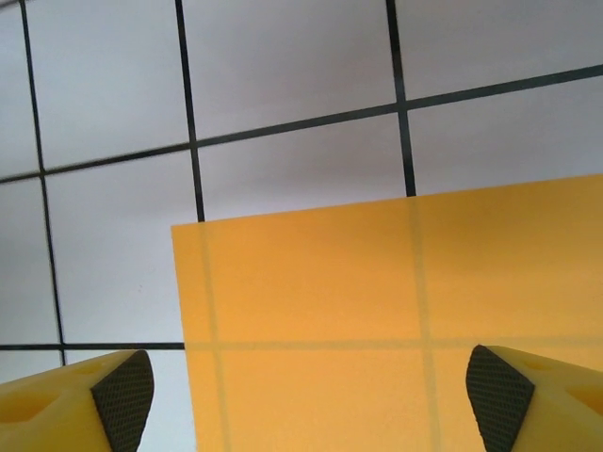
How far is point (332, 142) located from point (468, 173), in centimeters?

Approximately 5.8 cm.

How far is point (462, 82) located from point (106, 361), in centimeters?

Approximately 15.4 cm.

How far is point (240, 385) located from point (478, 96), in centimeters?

Approximately 16.7 cm.

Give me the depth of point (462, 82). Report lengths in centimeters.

Somewhere near 14.8 cm.

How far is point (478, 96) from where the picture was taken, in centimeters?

I'd say 14.7 cm.

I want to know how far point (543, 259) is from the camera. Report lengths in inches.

Looks like 5.6 in.

